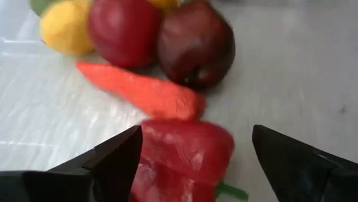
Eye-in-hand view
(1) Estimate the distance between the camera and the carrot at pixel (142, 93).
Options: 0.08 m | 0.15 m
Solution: 0.15 m
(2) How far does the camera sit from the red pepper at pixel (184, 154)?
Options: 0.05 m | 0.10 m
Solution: 0.10 m
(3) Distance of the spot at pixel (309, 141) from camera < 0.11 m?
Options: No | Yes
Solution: No
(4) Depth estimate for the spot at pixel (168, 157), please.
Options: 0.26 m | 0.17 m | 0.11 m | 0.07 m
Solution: 0.11 m
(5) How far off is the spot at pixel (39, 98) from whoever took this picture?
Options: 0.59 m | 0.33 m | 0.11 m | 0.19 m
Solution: 0.19 m
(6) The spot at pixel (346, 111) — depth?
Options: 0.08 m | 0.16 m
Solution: 0.16 m
